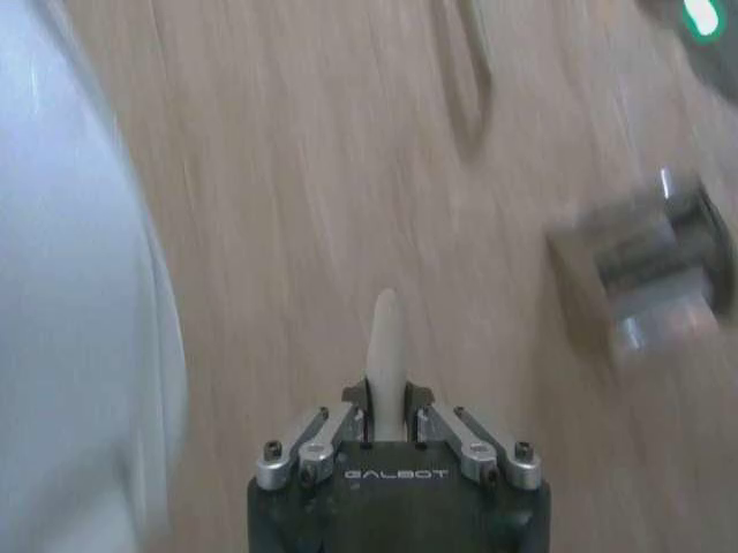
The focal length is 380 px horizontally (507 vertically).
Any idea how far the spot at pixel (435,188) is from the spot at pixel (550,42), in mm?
207 millimeters
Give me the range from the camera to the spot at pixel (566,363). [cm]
49.8 centimeters
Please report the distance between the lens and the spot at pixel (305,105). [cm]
54.0 centimeters
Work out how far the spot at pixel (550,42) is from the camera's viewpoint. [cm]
49.4 centimeters
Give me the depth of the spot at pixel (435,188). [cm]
51.8 centimeters
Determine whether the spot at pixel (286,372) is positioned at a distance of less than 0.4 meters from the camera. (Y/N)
N
